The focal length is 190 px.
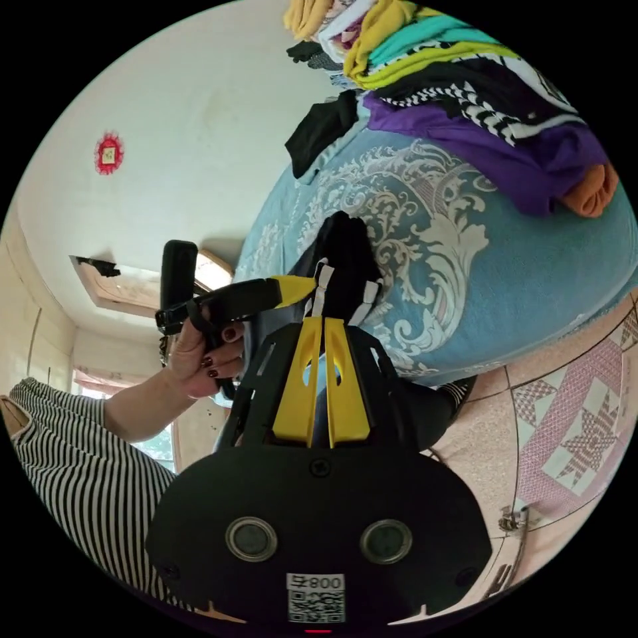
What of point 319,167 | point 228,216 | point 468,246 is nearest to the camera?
point 468,246

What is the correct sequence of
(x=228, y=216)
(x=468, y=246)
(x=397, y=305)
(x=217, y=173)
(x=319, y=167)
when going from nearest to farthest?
(x=468, y=246) < (x=397, y=305) < (x=319, y=167) < (x=217, y=173) < (x=228, y=216)

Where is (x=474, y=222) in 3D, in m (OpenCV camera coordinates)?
(0.161, -0.109, 0.140)

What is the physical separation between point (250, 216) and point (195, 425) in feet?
11.995

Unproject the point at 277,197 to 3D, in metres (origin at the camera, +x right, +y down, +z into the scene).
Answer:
(-0.231, -0.655, 0.816)

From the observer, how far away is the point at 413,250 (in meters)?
0.204

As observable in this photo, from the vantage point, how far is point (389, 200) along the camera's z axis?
248mm

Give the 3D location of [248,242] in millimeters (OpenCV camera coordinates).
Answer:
(-508, -564, 1153)

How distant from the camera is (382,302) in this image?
0.231 m

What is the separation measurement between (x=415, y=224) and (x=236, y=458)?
27.4cm

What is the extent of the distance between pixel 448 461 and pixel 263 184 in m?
1.727

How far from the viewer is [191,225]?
1053mm

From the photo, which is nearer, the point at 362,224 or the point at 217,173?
the point at 362,224

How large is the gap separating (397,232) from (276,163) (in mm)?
1045

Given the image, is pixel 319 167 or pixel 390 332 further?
pixel 319 167

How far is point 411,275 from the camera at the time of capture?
0.203m

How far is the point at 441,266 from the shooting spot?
17.2cm

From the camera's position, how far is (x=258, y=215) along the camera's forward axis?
1.064 m

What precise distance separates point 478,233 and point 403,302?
0.383 feet

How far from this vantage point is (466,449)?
516mm

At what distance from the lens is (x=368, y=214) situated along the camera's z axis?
0.281 meters

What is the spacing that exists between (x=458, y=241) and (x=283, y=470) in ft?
0.765

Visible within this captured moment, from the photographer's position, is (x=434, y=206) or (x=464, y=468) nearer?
(x=434, y=206)
